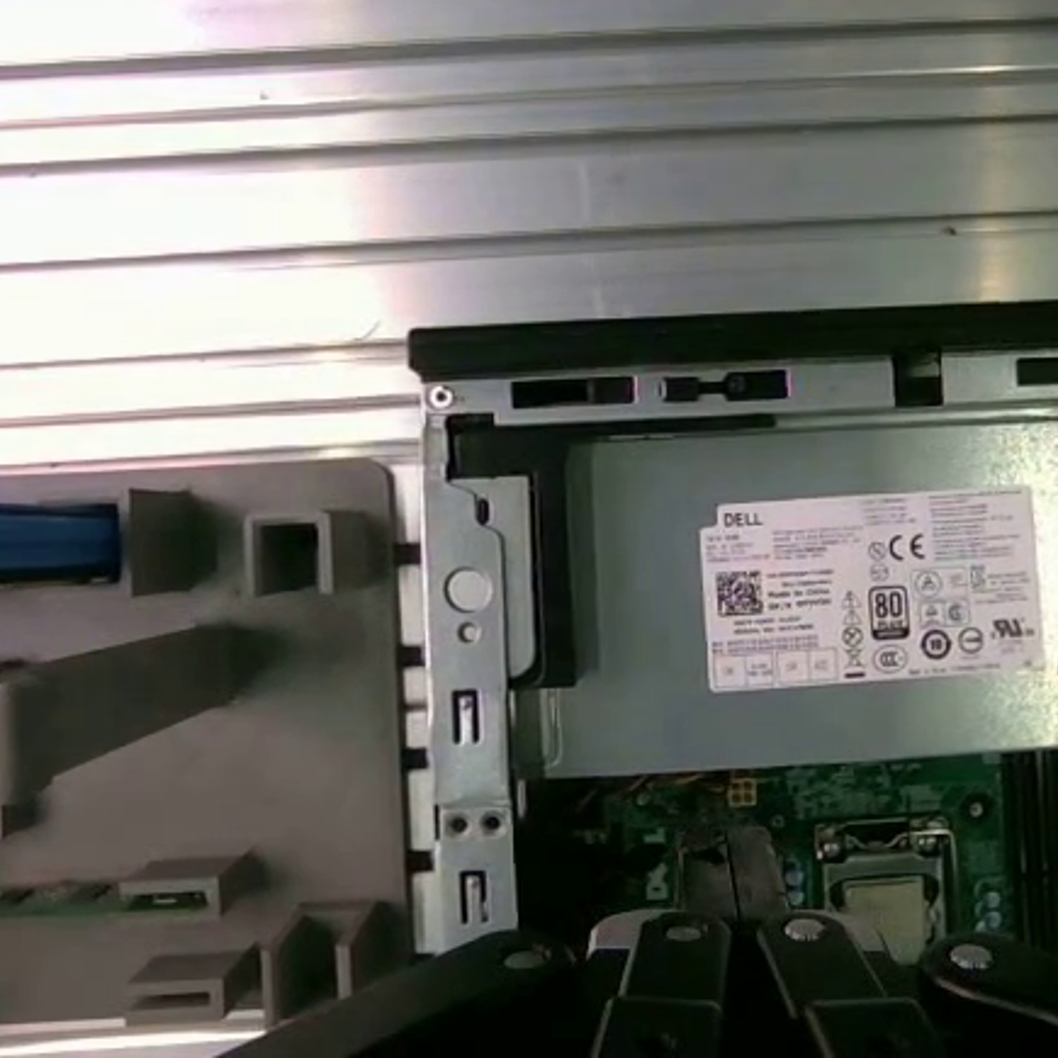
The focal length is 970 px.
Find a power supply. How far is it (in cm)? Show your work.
Pixel: (864, 594)
Endpoints: (809, 421), (826, 758)
Size in pixels = sqrt((826 - 809)^2 + (758 - 421)^2) = 337 px
True size: about 7.7 cm
Distance from the camera = focal length * true size / size in pixels = 970 * 7.7 / 337 = 22.2 cm
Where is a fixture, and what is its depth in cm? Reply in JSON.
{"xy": [134, 694], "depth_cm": 29.7}
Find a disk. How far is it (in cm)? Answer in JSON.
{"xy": [1, 548], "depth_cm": 27.4}
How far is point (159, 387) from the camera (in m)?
0.38
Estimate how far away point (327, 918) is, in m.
0.36
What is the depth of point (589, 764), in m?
0.22
